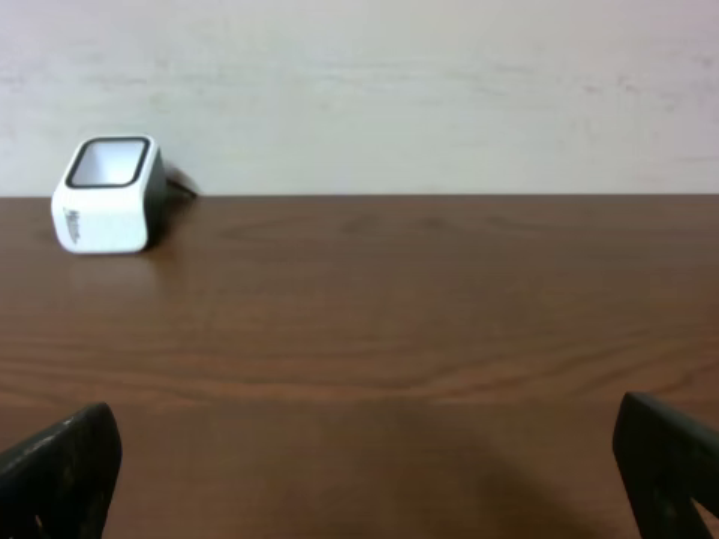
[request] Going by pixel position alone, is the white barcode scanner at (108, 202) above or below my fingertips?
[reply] Above
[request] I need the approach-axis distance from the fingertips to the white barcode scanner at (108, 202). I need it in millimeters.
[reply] About 367 mm
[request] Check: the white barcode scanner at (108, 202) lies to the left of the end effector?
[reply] Yes
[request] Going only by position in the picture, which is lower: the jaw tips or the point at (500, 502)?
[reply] The point at (500, 502)
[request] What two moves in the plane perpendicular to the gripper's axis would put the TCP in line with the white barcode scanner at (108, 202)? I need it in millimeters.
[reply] 238 mm to the left / 63 mm down
